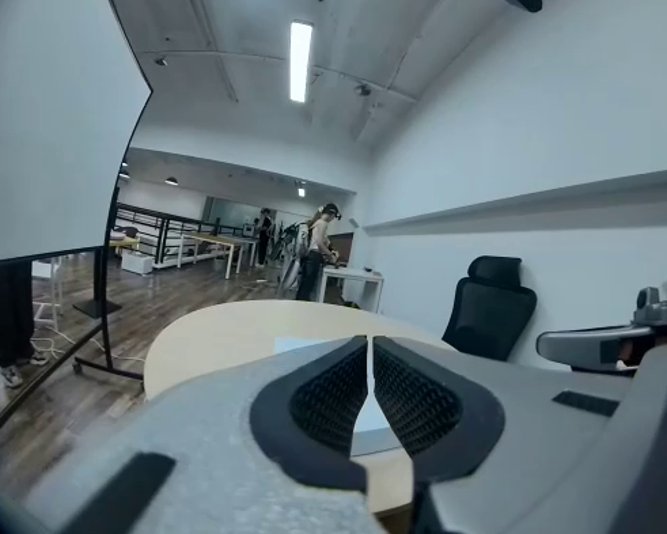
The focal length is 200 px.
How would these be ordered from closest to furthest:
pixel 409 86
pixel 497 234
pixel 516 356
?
pixel 516 356, pixel 497 234, pixel 409 86

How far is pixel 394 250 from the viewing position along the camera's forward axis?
249.8cm

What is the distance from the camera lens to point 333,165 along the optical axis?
3.535m

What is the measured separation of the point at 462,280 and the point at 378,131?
9.841 ft

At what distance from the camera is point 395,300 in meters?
2.309

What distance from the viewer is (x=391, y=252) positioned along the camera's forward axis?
8.435 ft

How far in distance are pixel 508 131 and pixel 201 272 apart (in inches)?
197.74

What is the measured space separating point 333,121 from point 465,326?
12.666ft

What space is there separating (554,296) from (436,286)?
3.197 ft

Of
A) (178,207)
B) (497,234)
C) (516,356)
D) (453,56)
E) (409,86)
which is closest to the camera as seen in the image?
(516,356)

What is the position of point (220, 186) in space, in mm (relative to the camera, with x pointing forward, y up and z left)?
(4683, 1901, 2870)

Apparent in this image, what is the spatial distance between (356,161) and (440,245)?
2.749m

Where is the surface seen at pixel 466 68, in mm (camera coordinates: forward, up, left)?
(1040, 1694, -1098)

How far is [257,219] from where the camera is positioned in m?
5.156

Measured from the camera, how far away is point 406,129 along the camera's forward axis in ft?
7.132

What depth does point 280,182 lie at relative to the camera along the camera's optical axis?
498.9cm

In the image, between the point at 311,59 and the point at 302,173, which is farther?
the point at 302,173

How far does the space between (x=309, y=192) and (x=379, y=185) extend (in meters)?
2.674

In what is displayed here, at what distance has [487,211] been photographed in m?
1.112

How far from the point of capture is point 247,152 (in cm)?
329.9

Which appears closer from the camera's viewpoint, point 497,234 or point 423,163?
point 497,234

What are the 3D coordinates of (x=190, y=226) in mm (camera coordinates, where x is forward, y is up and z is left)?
(4505, 869, 3447)

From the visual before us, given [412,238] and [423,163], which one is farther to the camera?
[412,238]
